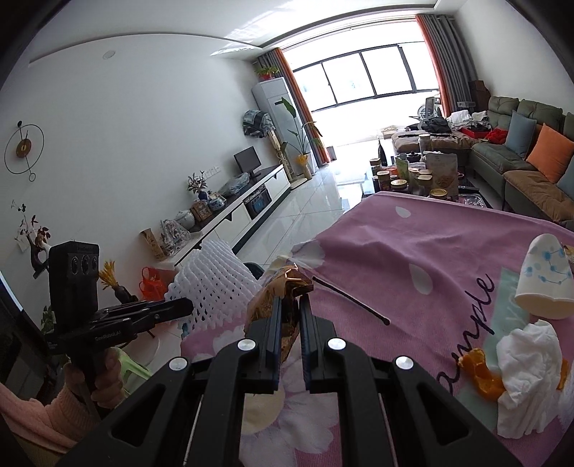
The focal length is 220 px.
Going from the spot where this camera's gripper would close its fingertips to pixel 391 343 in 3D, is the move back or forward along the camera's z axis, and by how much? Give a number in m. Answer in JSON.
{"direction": "forward", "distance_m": 0.039}

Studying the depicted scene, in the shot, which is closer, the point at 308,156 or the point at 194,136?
the point at 194,136

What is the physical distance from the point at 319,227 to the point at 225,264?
1.765m

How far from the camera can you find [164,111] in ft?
5.477

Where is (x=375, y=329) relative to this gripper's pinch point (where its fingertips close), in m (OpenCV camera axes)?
(0.081, 0.040, 0.059)

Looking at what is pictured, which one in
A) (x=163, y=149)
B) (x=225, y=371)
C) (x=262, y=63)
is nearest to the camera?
(x=225, y=371)

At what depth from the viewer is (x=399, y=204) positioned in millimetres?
350

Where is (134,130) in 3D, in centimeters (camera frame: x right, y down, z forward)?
(-141.0, -107.9, 142.7)

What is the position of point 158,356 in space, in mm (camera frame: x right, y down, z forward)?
(-930, 766, 1231)

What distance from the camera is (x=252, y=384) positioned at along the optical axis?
67mm

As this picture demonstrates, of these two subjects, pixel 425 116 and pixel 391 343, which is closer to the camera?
pixel 391 343

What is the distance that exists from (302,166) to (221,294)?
3282 millimetres

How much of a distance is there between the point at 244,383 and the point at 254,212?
7.613 feet

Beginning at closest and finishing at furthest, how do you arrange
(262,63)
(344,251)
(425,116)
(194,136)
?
(344,251), (194,136), (425,116), (262,63)

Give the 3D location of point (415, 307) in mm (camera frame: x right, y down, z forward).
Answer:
(125, 58, 187)

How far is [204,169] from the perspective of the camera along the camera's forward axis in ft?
7.133

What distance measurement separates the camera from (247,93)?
9.198 feet

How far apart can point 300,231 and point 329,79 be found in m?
3.989

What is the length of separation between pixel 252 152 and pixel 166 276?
197.6 cm

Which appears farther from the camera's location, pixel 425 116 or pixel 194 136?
pixel 425 116

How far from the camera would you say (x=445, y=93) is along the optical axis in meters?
2.040

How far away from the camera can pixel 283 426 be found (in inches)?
5.47

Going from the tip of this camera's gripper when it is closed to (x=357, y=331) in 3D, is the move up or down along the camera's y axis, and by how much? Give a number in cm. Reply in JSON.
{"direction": "down", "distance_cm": 4.3}

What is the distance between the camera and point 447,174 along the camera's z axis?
0.794m

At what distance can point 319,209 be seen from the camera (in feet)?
7.472

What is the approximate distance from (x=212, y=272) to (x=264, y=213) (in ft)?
7.478

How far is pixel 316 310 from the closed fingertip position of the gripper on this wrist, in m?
0.114
